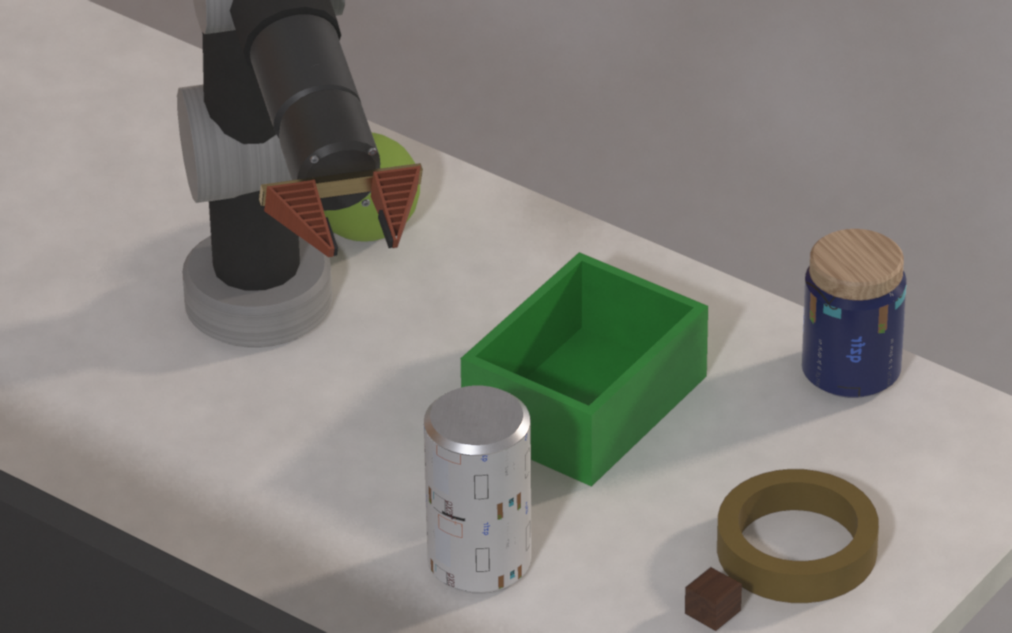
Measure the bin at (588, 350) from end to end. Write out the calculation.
Physical span ≈ 12.0 cm
Endpoints: (533, 292), (657, 423)
Span in the image = sqrt((657 - 533)^2 + (423 - 292)^2) = 180 px
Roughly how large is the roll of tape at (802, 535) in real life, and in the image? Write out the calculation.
Physical span ≈ 10.1 cm
Endpoints: (717, 531), (877, 540)
Span in the image = sqrt((877 - 717)^2 + (540 - 531)^2) = 160 px
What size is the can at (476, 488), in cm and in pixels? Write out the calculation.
Physical span ≈ 13.4 cm
Endpoints: (476, 385), (478, 593)
Span in the image = sqrt((478 - 476)^2 + (593 - 385)^2) = 208 px
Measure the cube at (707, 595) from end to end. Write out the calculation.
Physical span ≈ 3.7 cm
Endpoints: (688, 584), (737, 612)
Span in the image = sqrt((737 - 688)^2 + (612 - 584)^2) = 56 px
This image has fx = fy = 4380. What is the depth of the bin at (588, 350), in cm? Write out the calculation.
Depth = focal length * physical span / span in the image = 4380 * 12.0 / 180 = 292.0 cm
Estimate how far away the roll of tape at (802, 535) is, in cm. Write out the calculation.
Depth = focal length * physical span / span in the image = 4380 * 10.1 / 160 = 276.5 cm
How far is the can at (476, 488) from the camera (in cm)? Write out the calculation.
Depth = focal length * physical span / span in the image = 4380 * 13.4 / 208 = 282.2 cm
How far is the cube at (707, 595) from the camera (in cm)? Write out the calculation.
Depth = focal length * physical span / span in the image = 4380 * 3.7 / 56 = 289.4 cm
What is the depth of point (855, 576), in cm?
276.3
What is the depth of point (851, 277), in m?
2.86
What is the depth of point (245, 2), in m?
2.56
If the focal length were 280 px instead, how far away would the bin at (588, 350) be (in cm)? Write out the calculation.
Depth = focal length * physical span / span in the image = 280 * 12.0 / 180 = 18.7 cm
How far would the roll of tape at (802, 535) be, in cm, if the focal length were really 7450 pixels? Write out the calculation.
Depth = focal length * physical span / span in the image = 7450 * 10.1 / 160 = 470.3 cm
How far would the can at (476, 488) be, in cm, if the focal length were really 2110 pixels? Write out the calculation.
Depth = focal length * physical span / span in the image = 2110 * 13.4 / 208 = 135.9 cm
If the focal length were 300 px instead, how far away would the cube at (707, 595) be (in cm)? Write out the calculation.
Depth = focal length * physical span / span in the image = 300 * 3.7 / 56 = 19.8 cm
